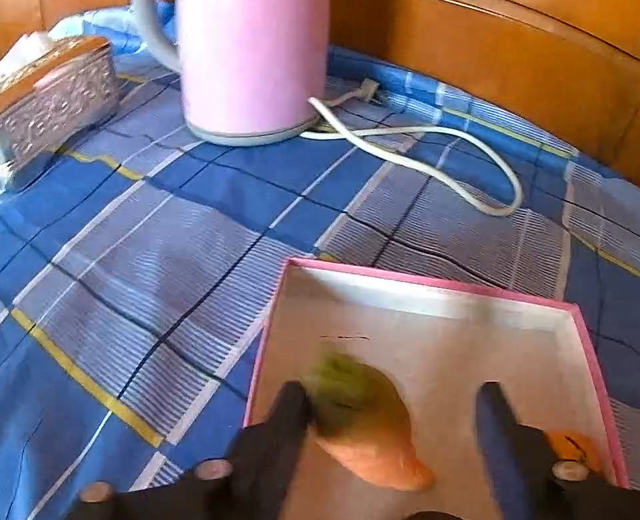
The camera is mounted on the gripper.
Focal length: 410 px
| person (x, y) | Not visible |
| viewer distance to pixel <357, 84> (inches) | 18.5 |
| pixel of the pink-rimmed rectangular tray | <583, 347> |
